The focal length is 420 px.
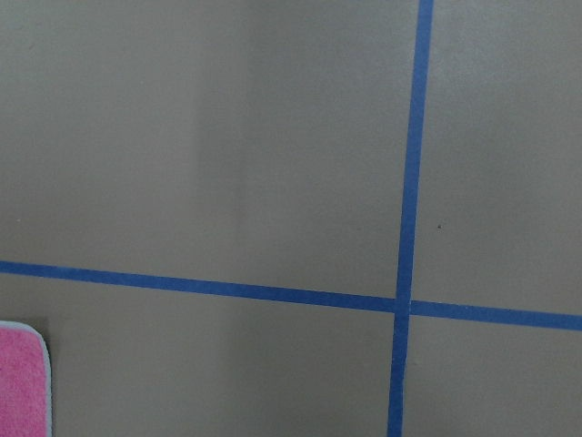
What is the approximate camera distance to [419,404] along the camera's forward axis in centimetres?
29.0

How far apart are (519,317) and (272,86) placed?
0.238 metres

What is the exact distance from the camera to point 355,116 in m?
0.304

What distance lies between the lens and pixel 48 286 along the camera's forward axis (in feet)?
1.133

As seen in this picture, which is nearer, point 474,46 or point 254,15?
point 474,46

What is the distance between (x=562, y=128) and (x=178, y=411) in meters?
0.342

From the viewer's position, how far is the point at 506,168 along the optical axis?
11.21 inches

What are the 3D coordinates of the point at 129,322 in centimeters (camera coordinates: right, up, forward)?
(-12.8, -8.4, 33.1)

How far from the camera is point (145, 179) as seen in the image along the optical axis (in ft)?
1.093

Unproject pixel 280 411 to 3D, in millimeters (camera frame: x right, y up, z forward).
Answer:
(-8, -142, 307)

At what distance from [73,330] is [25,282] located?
0.059 metres

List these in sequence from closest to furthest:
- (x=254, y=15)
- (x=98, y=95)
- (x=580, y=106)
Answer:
(x=580, y=106) → (x=254, y=15) → (x=98, y=95)

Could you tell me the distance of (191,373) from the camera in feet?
1.052

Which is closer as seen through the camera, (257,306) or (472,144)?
(472,144)

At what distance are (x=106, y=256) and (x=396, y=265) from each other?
226mm

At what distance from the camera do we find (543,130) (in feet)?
0.922

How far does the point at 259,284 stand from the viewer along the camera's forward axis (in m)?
0.313

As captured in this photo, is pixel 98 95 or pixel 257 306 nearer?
pixel 257 306

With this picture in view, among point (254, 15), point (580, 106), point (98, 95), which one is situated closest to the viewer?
point (580, 106)

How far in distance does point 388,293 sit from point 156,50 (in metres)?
0.260

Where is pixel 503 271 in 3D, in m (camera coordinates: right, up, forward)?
(0.143, -0.037, 0.283)

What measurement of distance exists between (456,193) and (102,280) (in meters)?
0.278

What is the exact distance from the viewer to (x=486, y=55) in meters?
0.289
